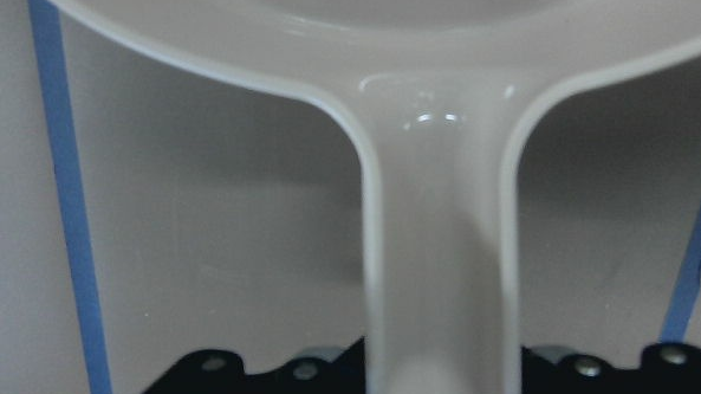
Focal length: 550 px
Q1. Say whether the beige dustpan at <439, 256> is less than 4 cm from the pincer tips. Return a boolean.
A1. true

